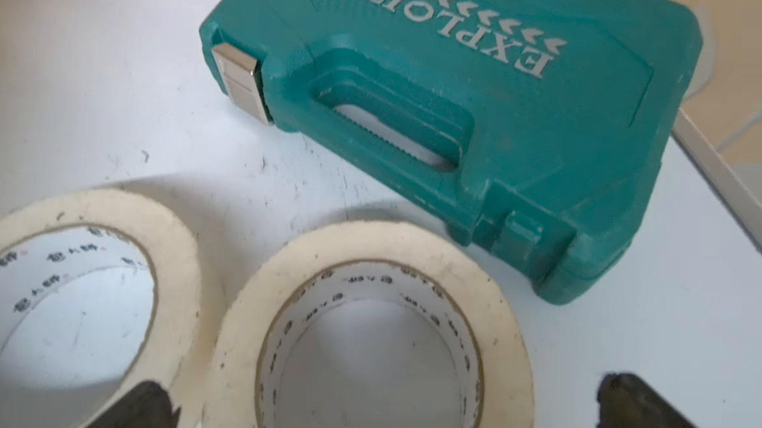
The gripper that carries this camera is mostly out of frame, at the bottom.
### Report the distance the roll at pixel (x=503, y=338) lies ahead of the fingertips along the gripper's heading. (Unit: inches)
roughly 2.2 inches

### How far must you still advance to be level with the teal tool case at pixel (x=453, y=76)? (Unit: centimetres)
roughly 15.0 centimetres

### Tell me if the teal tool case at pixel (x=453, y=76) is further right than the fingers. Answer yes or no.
yes

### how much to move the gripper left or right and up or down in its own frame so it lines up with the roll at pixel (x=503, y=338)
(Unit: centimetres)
right by 4.6 centimetres; down by 3.9 centimetres

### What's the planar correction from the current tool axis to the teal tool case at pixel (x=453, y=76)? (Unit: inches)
right by 1.5 inches; up by 1.0 inches

